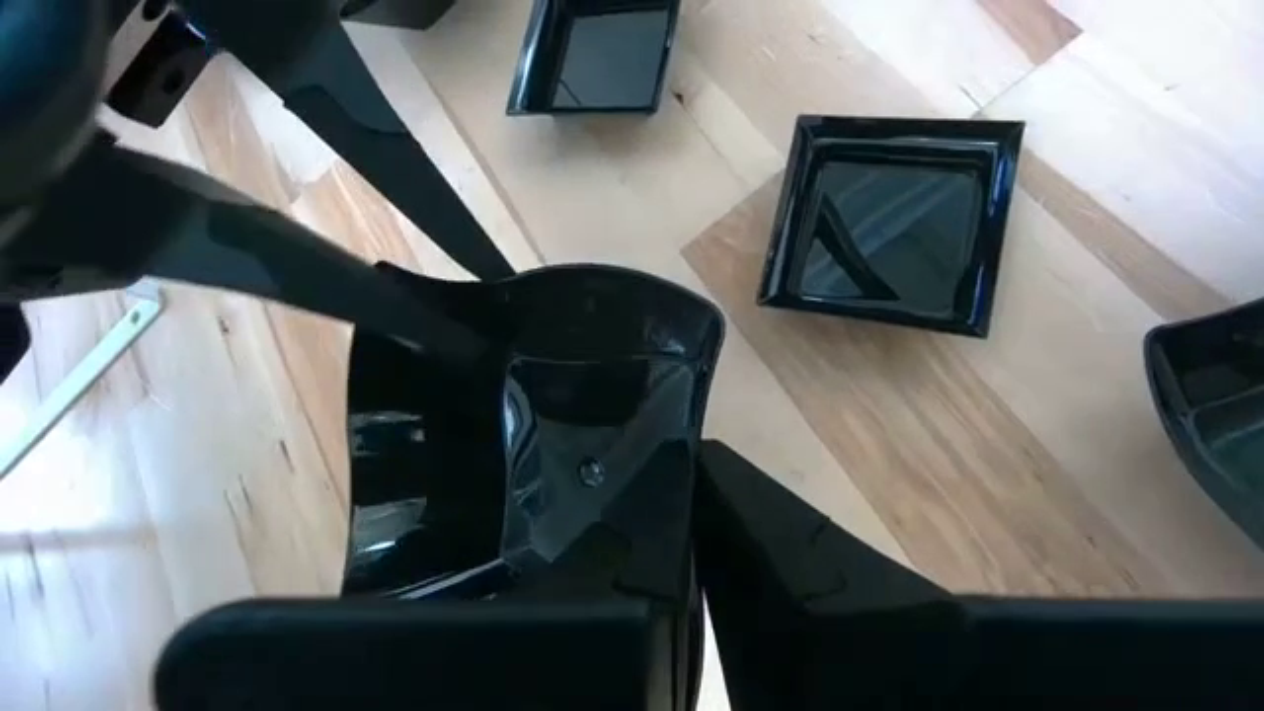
Operator: I'm about to grab the square plate at (893, 210). How wide is it?
Robot: 6 centimetres
